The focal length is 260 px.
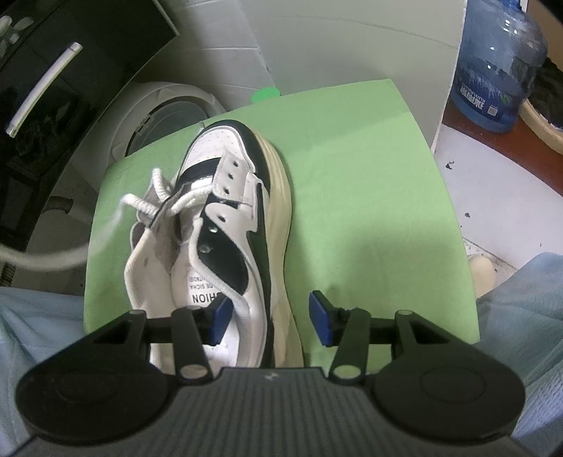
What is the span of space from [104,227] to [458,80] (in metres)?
0.895

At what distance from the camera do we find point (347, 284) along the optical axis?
0.205 metres

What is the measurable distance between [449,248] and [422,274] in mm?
35

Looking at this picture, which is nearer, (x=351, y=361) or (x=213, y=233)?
(x=351, y=361)

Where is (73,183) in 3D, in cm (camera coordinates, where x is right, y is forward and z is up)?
(-58.5, 59.2, 14.6)

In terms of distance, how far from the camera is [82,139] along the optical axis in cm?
29.6

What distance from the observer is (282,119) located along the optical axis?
0.914 feet

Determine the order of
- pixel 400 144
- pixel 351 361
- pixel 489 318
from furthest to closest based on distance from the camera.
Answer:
pixel 400 144, pixel 489 318, pixel 351 361

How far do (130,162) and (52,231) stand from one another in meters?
0.580

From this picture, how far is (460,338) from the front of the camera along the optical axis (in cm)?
16.1

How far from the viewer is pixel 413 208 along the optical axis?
209mm

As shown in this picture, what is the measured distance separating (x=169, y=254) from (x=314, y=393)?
12.9cm

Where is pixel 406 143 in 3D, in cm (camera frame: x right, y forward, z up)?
(13.6, 22.9, 9.2)

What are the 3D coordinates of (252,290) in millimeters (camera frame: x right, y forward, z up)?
(-9, 119, -27)

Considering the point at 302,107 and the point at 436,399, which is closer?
the point at 436,399

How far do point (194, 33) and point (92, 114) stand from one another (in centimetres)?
22.5

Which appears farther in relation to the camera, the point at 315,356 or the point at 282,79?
the point at 282,79

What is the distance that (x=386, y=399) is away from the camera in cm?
4.3

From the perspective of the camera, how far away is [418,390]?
0.043 m

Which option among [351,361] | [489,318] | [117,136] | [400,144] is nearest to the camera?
[351,361]

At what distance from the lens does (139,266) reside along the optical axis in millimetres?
117

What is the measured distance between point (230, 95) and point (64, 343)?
1.771 ft

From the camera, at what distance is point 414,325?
2.95 inches
